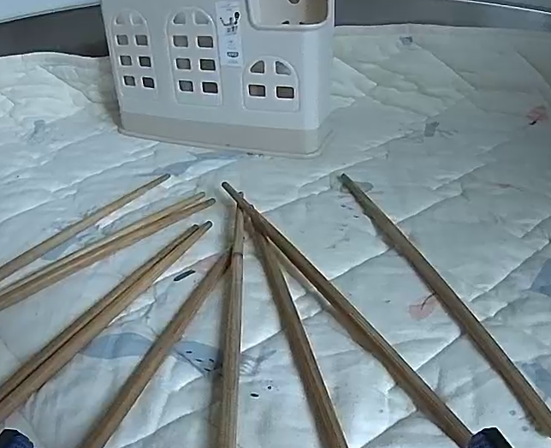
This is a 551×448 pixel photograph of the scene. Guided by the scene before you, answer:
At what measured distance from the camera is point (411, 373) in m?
0.227

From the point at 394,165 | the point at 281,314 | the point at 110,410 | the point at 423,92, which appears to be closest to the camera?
the point at 110,410

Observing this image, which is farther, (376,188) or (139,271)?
(376,188)

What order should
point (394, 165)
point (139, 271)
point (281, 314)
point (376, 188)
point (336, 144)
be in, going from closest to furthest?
1. point (281, 314)
2. point (139, 271)
3. point (376, 188)
4. point (394, 165)
5. point (336, 144)

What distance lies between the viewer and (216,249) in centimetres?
31.8

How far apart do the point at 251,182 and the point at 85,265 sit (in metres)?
0.137

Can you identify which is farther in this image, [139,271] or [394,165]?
[394,165]

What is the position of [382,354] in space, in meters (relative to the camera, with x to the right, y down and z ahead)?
(0.051, 0.060, 0.238)

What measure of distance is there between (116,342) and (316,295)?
107mm

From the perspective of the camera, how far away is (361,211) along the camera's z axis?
0.349 meters

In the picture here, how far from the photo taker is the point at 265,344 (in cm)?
25.0

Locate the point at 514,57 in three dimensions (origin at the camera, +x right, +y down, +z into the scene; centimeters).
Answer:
(23.3, -16.7, 46.1)

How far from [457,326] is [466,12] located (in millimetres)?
342

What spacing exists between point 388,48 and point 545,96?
0.169 m

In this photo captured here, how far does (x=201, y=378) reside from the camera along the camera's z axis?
23.5cm

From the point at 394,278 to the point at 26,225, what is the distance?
253mm

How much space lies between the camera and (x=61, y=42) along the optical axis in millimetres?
508

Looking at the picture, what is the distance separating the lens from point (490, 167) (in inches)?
15.71

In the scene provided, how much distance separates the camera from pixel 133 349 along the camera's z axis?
248mm

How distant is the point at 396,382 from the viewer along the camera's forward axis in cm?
22.7

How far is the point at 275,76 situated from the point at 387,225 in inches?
5.76

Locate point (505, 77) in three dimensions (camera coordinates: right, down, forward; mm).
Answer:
(226, -148, 473)

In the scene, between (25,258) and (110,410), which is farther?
(25,258)
